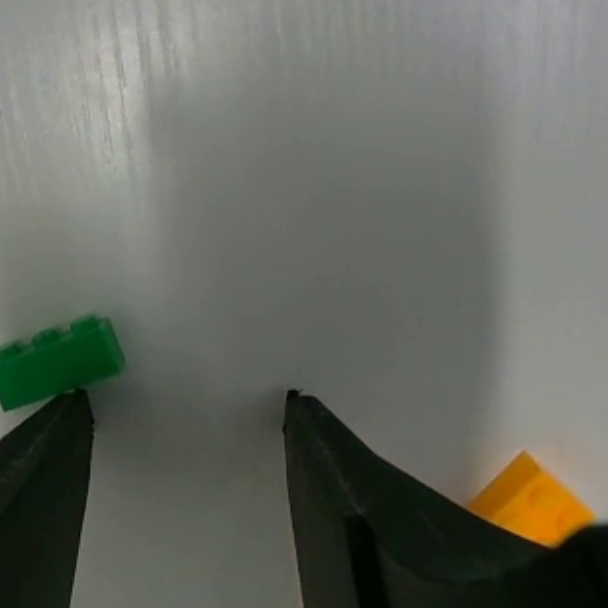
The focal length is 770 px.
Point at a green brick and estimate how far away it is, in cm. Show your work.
Location: (61, 359)
Edges: (44, 330), (64, 391)
Size in pixels = sqrt((64 - 44)^2 + (391 - 330)^2) = 64 px
Real size ≈ 1.2 cm
Depth = focal length * real size / size in pixels = 770 * 1.2 / 64 = 14.4 cm
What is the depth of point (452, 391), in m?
0.150
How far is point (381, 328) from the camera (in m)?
0.147
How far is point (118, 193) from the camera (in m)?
0.141
